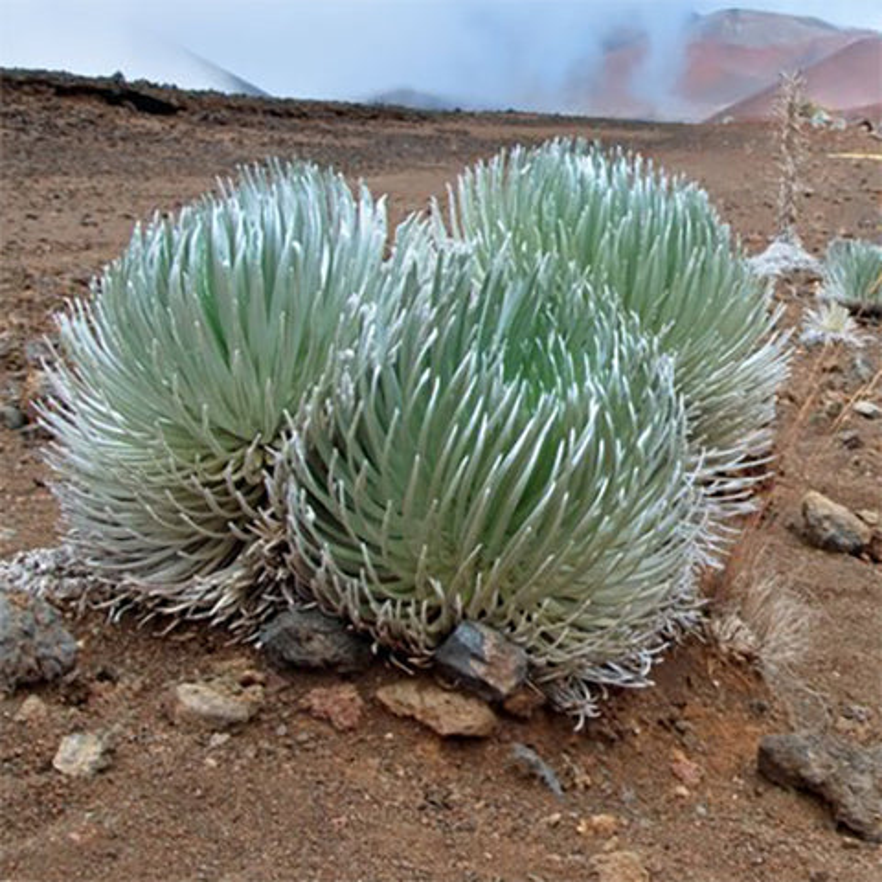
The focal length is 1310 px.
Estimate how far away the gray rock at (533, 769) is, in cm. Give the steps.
Edges: (510, 745), (562, 795)
True size ≈ 7.9 cm
Size in pixels = √((562 − 510)² + (795 − 745)²) = 72 px
Depth = focal length × true size ÷ size in pixels = 1310 × 7.9 ÷ 72 = 143.7 cm
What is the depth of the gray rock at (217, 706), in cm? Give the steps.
Edges: (170, 698), (263, 704)
True size ≈ 10.3 cm
Size in pixels = √((263 − 170)² + (704 − 698)²) = 93 px
Depth = focal length × true size ÷ size in pixels = 1310 × 10.3 ÷ 93 = 145.1 cm
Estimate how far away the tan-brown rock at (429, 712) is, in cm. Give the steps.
Edges: (376, 691), (494, 730)
True size ≈ 13.8 cm
Size in pixels = √((494 − 376)² + (730 − 691)²) = 124 px
Depth = focal length × true size ÷ size in pixels = 1310 × 13.8 ÷ 124 = 145.8 cm
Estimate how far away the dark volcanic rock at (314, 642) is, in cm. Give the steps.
Edges: (258, 640), (370, 652)
True size ≈ 12.9 cm
Size in pixels = √((370 − 258)² + (652 − 640)²) = 113 px
Depth = focal length × true size ÷ size in pixels = 1310 × 12.9 ÷ 113 = 149.5 cm
